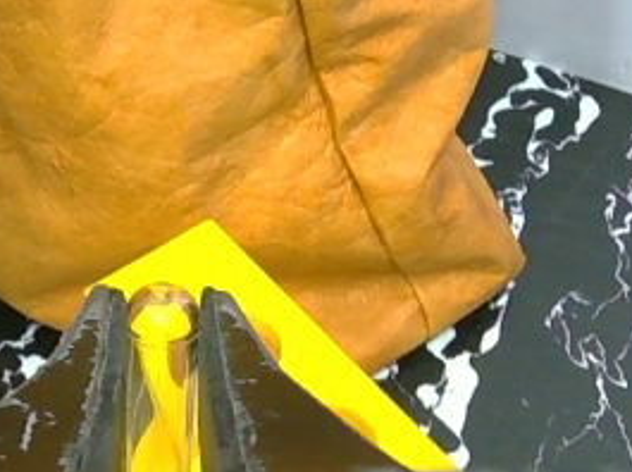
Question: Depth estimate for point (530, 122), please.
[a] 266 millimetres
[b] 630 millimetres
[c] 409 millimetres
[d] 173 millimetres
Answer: c

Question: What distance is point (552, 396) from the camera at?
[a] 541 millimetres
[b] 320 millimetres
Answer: b

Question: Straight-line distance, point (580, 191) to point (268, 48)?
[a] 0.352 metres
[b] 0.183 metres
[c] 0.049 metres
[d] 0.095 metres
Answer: b

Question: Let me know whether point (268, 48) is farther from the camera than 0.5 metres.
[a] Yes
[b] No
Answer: b

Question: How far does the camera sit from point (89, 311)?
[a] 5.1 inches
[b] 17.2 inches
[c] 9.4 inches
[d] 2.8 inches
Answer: a

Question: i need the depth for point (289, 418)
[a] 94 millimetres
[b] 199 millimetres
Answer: a

